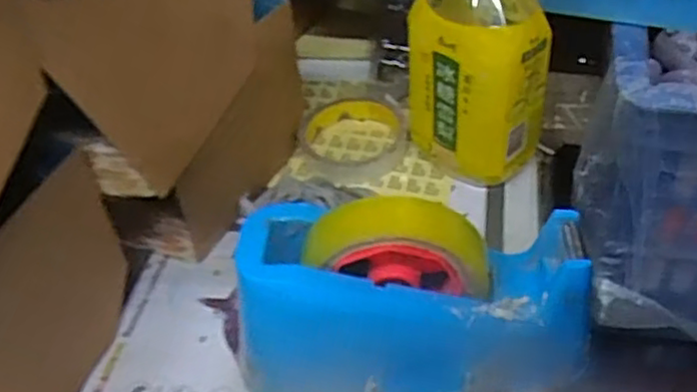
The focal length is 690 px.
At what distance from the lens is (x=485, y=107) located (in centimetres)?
48.7

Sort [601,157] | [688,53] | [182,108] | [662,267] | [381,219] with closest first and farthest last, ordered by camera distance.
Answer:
[381,219]
[182,108]
[601,157]
[662,267]
[688,53]

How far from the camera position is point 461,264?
371 mm

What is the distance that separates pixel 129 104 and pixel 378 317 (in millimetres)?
184

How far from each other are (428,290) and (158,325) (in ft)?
0.64

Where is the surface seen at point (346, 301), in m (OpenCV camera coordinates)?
(0.001, 0.054, 0.372)

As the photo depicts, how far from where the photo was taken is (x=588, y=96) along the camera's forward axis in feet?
2.04

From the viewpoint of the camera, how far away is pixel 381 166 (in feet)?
1.84

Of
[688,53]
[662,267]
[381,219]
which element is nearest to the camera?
[381,219]

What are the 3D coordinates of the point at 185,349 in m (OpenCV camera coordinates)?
(-0.098, 0.095, 0.469)

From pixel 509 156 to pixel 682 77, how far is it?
412 mm

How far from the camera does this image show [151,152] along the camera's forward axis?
0.42m

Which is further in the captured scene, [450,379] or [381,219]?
[450,379]

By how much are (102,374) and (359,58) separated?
35.3 centimetres

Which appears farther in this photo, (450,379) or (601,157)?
(601,157)

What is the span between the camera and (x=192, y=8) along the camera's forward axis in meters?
0.46

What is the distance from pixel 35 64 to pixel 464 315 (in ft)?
0.82

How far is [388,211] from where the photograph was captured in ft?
1.19

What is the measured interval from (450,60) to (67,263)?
26.8 cm

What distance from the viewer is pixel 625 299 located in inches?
22.29

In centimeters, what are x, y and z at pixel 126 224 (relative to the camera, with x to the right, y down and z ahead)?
(-14.9, 1.8, 51.8)

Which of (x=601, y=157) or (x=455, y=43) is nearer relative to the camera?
(x=455, y=43)

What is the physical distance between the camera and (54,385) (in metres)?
0.44
